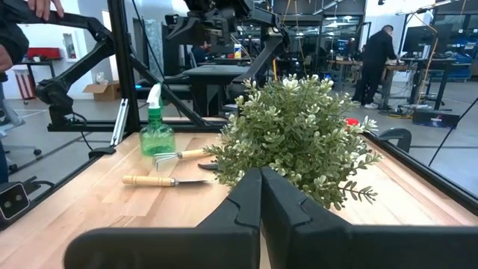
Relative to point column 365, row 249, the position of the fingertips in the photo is higher.
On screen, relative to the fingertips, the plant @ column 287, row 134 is higher.
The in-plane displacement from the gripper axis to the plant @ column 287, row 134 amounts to 4.0 cm to the right and 2.8 cm down.
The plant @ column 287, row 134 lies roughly 14.1 cm from the fingertips.
